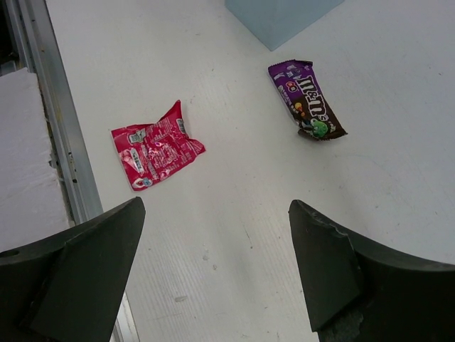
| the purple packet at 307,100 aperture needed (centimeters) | 4.8 |
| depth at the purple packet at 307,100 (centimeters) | 34.9 |
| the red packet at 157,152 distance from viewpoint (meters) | 0.352 |
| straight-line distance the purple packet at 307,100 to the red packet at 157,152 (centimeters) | 20.0 |
